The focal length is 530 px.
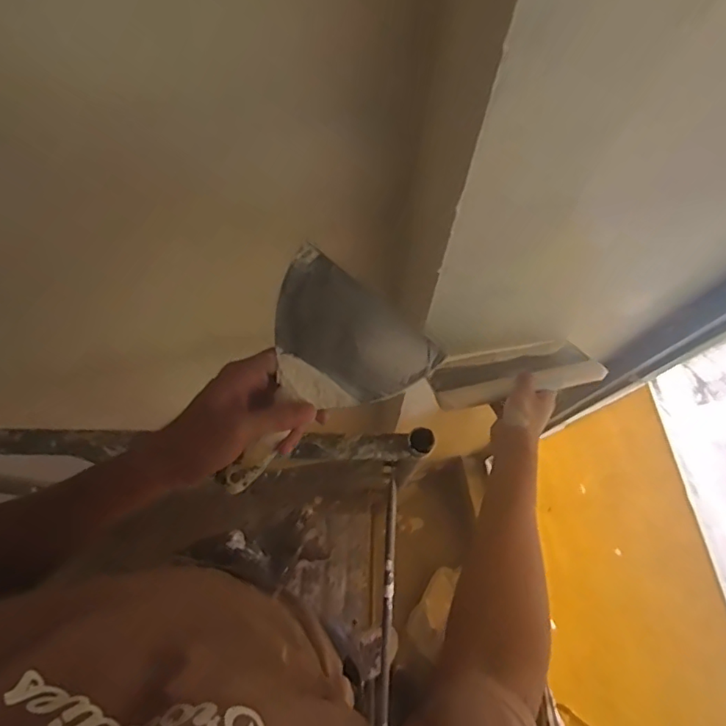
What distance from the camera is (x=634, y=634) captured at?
1.283 meters

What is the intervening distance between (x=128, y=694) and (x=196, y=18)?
65.5 cm

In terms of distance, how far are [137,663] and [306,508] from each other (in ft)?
4.084

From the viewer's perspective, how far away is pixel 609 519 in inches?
51.83

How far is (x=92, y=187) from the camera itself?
2.180ft

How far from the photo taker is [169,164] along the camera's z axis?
2.331ft

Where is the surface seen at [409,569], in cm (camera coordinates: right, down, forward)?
(19.6, 86.7, 221.1)

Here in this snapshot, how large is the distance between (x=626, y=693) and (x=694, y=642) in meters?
0.357

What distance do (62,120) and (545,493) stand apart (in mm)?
1447

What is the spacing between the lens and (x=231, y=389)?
423 mm

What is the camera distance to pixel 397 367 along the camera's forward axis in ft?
1.442

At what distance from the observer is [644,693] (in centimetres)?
125.1

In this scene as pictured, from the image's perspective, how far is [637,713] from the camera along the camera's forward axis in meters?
1.274

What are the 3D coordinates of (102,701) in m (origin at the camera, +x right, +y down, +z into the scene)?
(-0.139, 0.180, 0.281)

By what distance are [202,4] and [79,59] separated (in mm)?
160

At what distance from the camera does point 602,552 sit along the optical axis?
1.334 metres

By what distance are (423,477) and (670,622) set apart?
120.1cm

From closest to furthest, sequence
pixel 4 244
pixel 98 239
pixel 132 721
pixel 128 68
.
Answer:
1. pixel 132 721
2. pixel 128 68
3. pixel 4 244
4. pixel 98 239

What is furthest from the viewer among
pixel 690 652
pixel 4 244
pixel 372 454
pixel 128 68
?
pixel 690 652

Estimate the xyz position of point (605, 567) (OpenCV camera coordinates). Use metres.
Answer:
(0.612, 0.516, 1.330)

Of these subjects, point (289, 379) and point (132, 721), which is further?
point (289, 379)

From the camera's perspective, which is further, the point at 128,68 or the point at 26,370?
the point at 26,370

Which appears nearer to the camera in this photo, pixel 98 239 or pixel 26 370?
pixel 98 239
